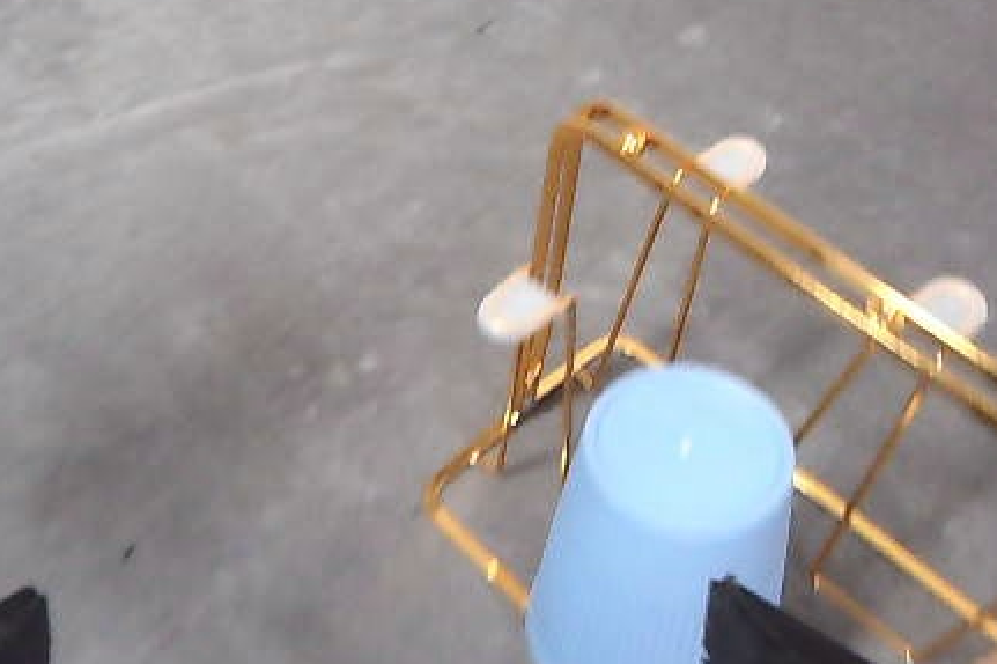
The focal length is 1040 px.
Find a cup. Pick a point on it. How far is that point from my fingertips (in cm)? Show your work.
Where the fingertips would meet: pixel (385, 619), depth ≈ 12.3 cm
Cup: pixel (674, 500), depth ≈ 27.8 cm
Forward = object depth - fingertip depth = 27.8 - 12.3 = 15.5 cm
Right of the fingertips ≈ 7.8 cm
Down from the fingertips ≈ 0.6 cm
Total distance = sqrt(forward^2 + right^2 + down^2) = sqrt(15.5^2 + 7.8^2 + 0.6^2) = 17.4 cm
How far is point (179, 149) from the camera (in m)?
0.579
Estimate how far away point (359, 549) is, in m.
0.434
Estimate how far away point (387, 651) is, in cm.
40.9
